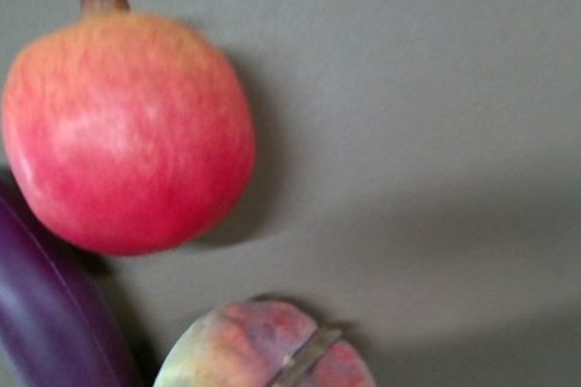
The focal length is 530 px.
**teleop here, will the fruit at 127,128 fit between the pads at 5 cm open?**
no

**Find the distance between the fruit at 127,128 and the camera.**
14.8 cm from the camera.

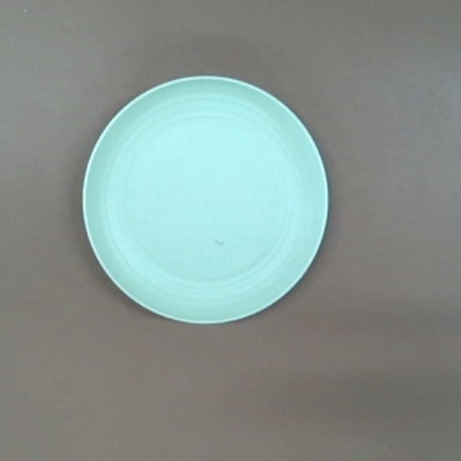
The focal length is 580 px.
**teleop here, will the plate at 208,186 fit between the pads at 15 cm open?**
no

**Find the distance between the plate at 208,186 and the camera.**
54.4 cm from the camera.

